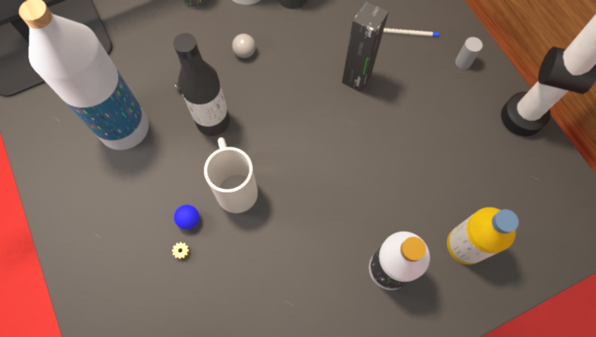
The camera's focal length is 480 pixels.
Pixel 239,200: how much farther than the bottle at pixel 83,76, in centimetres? About 10.6 cm.
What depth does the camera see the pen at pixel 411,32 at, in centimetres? About 90.5 cm.
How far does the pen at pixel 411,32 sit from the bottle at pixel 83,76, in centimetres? About 58.6 cm.
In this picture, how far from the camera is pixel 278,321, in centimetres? About 72.6 cm.
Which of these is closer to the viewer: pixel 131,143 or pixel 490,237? Pixel 490,237.
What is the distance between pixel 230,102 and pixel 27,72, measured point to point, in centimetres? About 37.5 cm.
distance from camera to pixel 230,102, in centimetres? About 85.7 cm.
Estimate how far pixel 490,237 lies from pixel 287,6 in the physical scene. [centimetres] About 56.9 cm.
